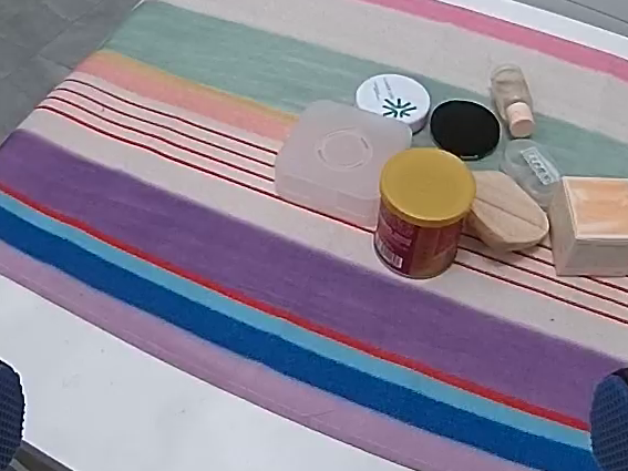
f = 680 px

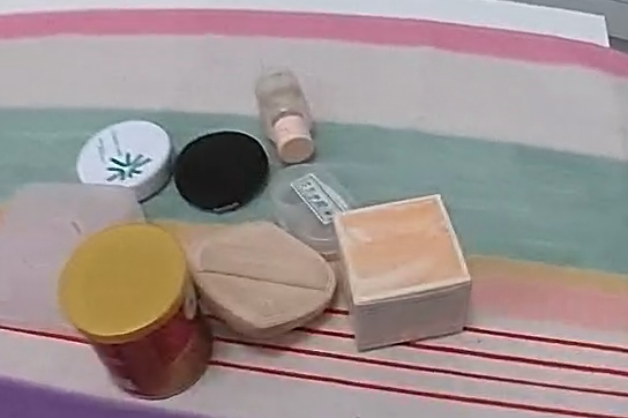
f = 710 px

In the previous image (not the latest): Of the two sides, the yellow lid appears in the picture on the right.
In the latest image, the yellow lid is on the left.
